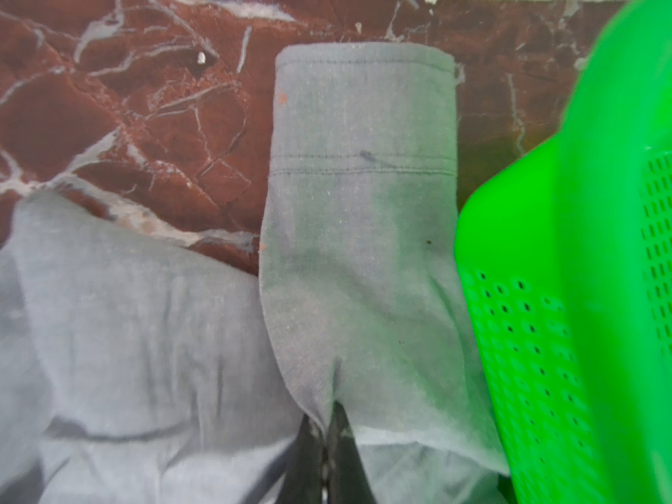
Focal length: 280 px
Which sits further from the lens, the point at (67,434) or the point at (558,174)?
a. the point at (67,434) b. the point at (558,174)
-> a
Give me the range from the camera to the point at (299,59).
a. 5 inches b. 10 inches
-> a
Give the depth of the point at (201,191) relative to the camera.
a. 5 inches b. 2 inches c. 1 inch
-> a
